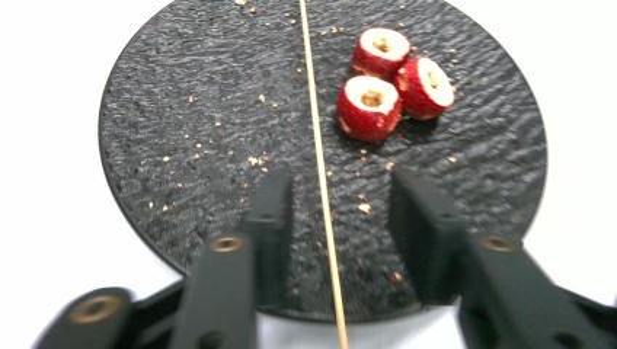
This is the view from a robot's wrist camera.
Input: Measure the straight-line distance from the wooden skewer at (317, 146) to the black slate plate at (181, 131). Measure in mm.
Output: 64 mm.
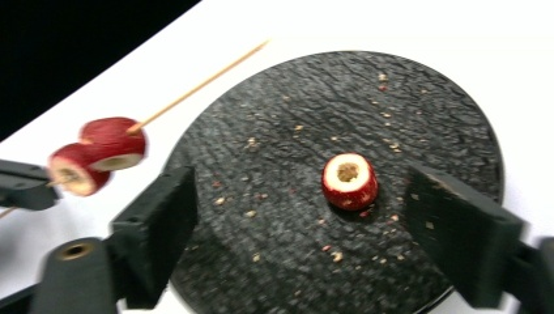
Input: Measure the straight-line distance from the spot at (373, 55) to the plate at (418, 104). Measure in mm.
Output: 58 mm.
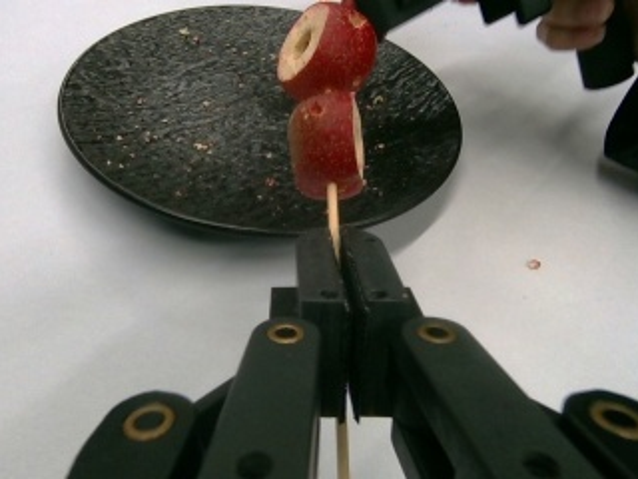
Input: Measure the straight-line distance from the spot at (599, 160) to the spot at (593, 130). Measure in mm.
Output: 34 mm.
